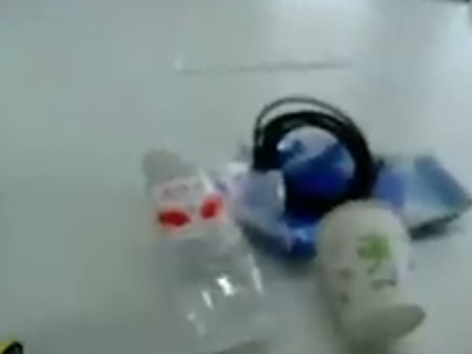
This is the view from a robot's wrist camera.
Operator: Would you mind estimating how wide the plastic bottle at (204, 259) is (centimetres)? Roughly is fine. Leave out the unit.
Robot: 5
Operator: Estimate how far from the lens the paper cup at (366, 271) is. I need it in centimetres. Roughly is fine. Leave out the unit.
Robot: 26
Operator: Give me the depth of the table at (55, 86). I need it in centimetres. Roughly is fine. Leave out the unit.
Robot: 51
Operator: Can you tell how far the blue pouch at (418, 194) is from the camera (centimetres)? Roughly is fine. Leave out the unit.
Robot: 42
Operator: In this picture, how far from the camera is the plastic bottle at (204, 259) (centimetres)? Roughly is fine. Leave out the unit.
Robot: 27
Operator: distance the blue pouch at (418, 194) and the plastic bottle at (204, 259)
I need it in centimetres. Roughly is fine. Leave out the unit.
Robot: 25
